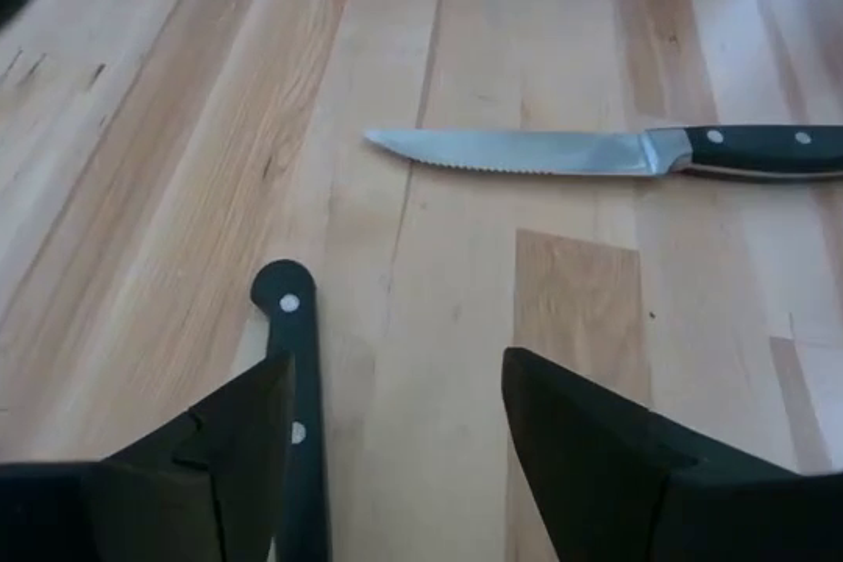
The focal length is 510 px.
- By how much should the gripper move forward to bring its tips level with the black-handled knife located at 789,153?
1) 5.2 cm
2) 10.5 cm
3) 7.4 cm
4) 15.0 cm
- 2
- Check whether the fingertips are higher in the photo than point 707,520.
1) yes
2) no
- 1
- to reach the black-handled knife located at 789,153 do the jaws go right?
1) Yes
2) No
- 1
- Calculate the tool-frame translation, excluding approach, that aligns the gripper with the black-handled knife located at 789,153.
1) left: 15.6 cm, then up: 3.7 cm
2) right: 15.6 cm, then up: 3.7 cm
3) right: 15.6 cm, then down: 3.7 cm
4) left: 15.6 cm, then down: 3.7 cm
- 2
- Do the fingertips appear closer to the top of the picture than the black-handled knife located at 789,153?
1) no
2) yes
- 1
